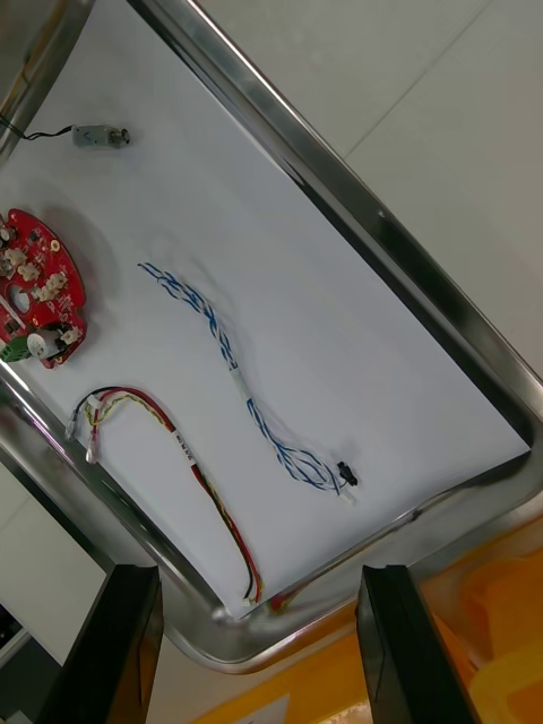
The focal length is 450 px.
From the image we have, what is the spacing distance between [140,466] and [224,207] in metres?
0.167

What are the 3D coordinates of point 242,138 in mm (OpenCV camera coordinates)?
(-9, -109, 216)

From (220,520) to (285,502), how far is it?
0.046m

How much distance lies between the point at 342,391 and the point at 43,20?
0.784 ft

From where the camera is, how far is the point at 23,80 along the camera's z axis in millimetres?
232

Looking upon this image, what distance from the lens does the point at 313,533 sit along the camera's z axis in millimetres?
264

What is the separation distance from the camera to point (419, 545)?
0.226 meters

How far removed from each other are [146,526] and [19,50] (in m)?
0.280

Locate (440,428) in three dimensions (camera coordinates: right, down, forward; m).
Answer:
(0.090, 0.034, 0.225)

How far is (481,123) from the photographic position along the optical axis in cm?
19.3

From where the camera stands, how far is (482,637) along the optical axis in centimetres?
25.0

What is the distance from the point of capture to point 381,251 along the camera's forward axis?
0.198 m

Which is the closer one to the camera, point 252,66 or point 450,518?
point 252,66

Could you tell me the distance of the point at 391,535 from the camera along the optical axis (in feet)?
0.798

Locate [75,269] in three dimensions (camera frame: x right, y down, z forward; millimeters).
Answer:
(-102, -50, 242)

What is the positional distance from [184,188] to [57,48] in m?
0.096

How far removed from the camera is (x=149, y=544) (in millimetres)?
292

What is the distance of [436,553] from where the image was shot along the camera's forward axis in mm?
218

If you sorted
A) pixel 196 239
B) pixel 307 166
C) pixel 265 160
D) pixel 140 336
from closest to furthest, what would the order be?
pixel 307 166
pixel 265 160
pixel 196 239
pixel 140 336

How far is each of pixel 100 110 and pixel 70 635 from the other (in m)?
0.375

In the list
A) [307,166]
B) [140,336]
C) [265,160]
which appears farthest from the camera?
[140,336]

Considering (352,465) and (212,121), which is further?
(352,465)

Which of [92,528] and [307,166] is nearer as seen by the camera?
[307,166]
